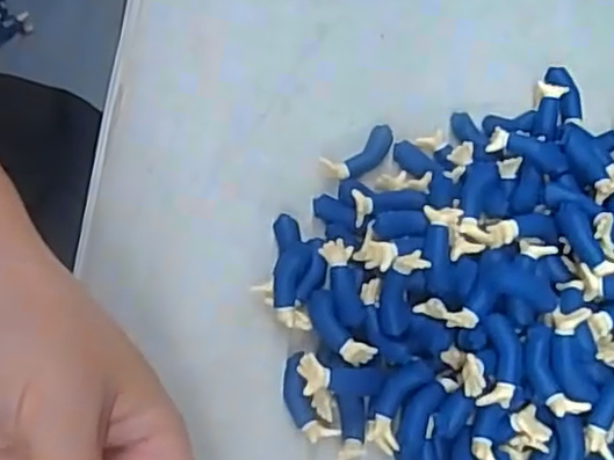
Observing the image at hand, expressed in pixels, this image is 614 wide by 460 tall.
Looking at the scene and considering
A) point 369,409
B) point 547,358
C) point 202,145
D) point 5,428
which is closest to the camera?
point 5,428

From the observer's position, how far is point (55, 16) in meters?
1.069

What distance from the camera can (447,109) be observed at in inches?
10.99

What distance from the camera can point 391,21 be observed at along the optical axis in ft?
0.954

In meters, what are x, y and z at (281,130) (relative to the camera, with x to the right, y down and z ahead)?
(-0.009, -0.038, 0.280)

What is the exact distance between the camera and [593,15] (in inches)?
11.15

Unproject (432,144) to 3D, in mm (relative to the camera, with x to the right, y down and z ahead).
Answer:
(47, -32, 271)

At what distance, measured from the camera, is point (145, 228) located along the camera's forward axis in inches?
10.63

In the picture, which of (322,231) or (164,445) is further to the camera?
(322,231)

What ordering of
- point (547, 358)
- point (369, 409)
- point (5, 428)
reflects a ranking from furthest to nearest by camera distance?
point (369, 409), point (547, 358), point (5, 428)

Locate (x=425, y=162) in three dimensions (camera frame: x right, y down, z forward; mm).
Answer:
(44, -25, 269)

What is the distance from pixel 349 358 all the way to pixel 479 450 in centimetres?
4.9

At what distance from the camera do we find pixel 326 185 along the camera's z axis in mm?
270

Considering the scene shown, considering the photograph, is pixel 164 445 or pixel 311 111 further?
pixel 311 111

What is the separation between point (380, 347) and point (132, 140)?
0.385 feet

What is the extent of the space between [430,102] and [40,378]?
0.166 m

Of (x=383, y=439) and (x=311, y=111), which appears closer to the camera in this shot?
(x=383, y=439)

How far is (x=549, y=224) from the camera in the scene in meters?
0.248

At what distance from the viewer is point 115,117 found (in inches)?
10.88

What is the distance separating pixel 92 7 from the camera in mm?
1078

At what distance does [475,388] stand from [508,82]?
0.121 m

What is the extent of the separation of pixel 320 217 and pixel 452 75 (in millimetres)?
78

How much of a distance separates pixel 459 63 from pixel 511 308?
103 millimetres
